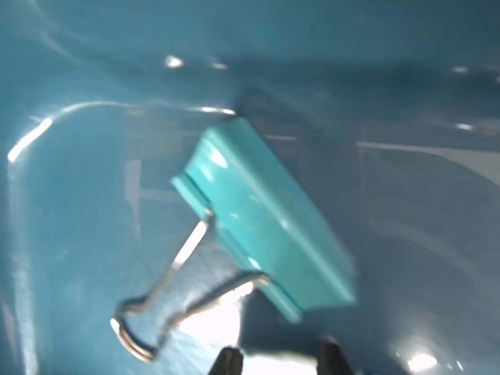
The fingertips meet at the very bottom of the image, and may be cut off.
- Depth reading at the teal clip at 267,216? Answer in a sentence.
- From the lens, the teal clip at 267,216 is about 0.090 metres away.
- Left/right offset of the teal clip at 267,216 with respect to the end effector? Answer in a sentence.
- The sideways correction needed to align the end effector with the teal clip at 267,216 is 0.003 metres left.
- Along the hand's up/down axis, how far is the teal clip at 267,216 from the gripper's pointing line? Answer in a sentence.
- Seen from the wrist camera, the teal clip at 267,216 sits off the gripper axis vertically, at 0.040 metres up.
